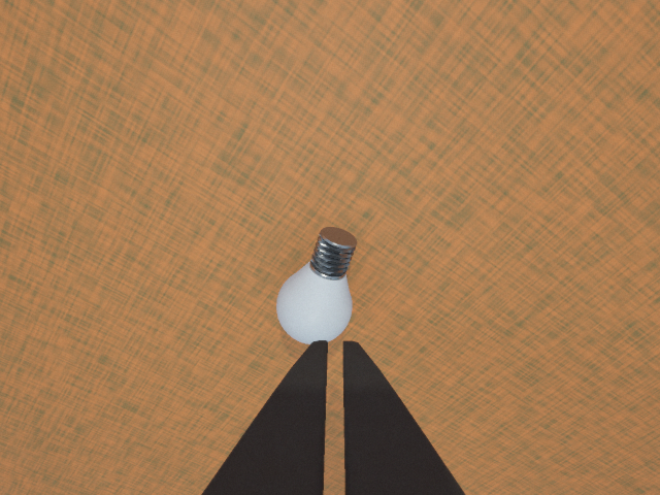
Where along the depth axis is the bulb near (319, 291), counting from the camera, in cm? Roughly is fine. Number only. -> 14
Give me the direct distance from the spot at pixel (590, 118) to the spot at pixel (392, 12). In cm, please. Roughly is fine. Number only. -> 7
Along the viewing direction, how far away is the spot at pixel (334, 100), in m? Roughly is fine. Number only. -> 0.14
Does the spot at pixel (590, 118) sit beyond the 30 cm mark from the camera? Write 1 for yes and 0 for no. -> 0
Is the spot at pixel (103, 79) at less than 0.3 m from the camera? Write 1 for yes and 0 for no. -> 1
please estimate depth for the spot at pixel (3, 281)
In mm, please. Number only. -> 171
